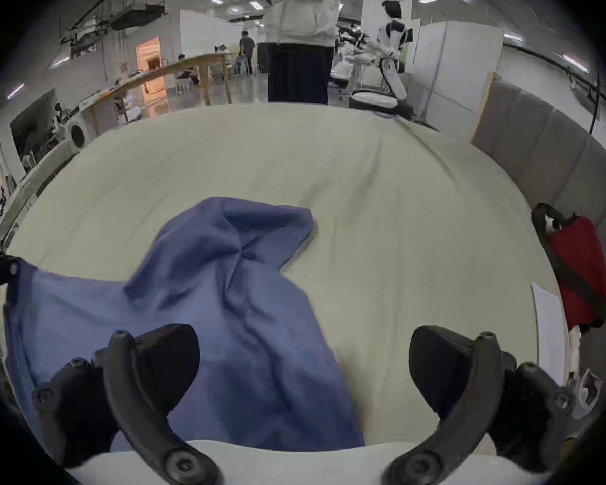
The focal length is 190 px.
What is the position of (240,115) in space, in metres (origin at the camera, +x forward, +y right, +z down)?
(0.481, -0.189, -0.380)

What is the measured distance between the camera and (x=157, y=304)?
135 millimetres

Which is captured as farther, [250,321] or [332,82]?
[332,82]

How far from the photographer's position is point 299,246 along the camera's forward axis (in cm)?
19.2

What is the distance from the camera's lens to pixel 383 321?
5.82 inches

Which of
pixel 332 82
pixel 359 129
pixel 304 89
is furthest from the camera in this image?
pixel 332 82

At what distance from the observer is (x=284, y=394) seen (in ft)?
0.35

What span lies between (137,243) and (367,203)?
0.967ft

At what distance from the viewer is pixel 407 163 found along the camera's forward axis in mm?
329

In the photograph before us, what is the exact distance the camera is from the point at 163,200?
226mm

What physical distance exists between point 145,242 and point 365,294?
0.25 m

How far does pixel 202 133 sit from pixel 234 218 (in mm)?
380

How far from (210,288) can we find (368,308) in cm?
13.6

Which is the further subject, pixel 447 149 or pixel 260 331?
pixel 447 149

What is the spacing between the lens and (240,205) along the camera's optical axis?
170 mm

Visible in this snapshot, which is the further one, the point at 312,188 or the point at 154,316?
the point at 312,188

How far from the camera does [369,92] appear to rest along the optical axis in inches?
62.79

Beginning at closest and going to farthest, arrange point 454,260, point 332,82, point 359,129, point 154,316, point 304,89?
point 154,316 < point 454,260 < point 359,129 < point 304,89 < point 332,82

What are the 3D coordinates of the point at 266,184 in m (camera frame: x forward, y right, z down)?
(0.252, -0.049, -0.078)

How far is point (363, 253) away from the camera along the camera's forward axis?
0.19 metres

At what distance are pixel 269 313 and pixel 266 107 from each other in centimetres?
65.9

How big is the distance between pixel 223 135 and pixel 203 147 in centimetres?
6.6

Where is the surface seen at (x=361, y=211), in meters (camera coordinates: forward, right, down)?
(0.229, 0.072, -0.037)
